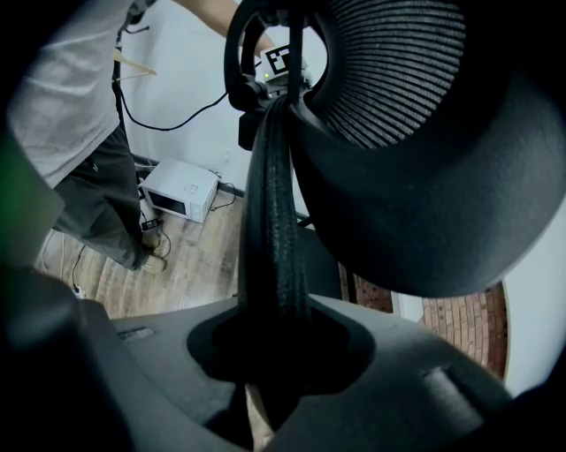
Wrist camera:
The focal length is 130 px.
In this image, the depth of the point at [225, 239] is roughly 102.9 centimetres.
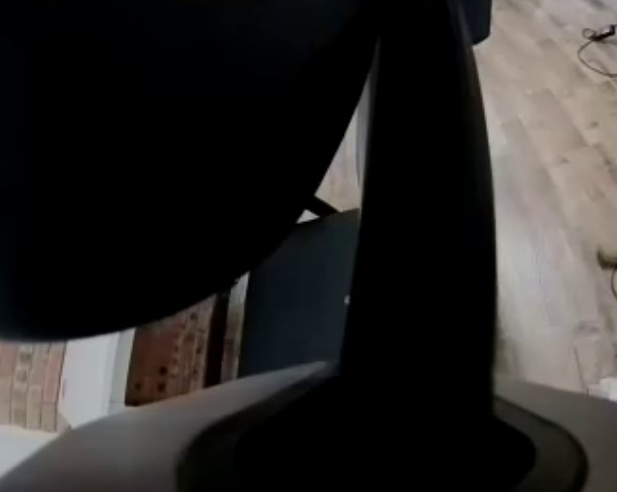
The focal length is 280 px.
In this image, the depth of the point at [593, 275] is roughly 64.2 centimetres.
